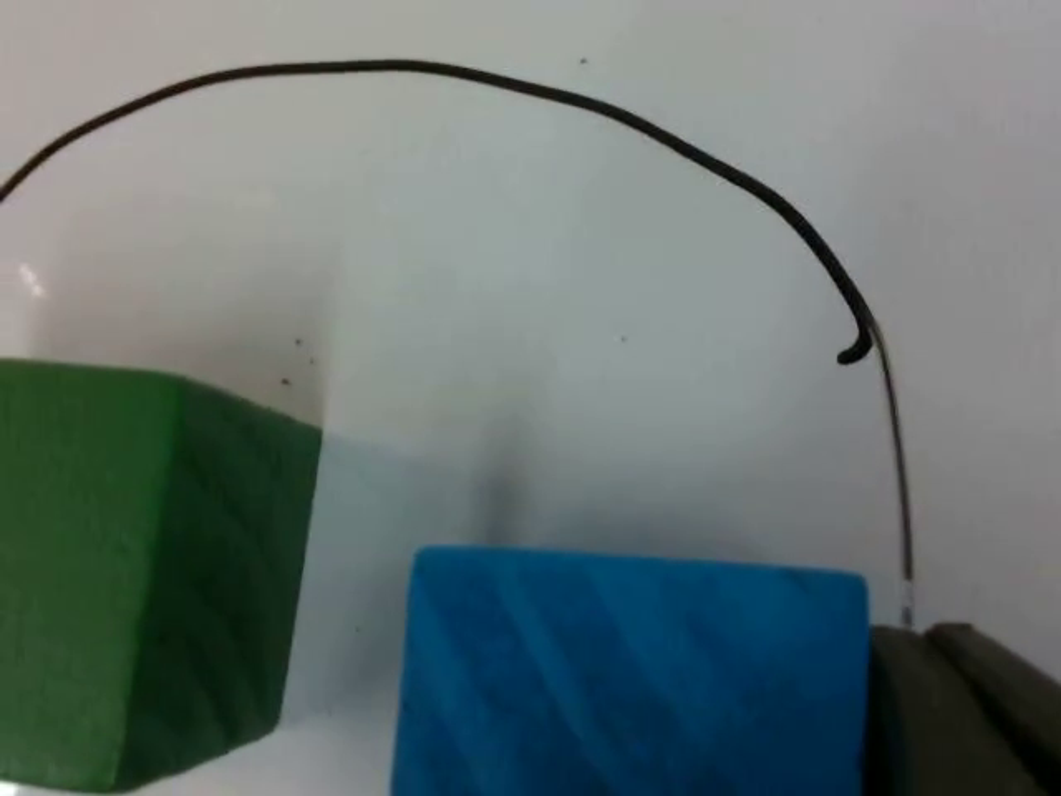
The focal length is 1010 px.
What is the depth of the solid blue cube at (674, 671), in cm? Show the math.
Actual span ≈ 4.6 cm
Endpoints: (405, 671), (866, 671)
Apparent span = 866 - 405 = 461 px
Depth = focal length · actual span / apparent span = 1010 · 4.6 / 461 = 10.1 cm
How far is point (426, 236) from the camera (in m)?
0.173
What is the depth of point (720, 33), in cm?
17.2
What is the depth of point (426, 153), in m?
0.175
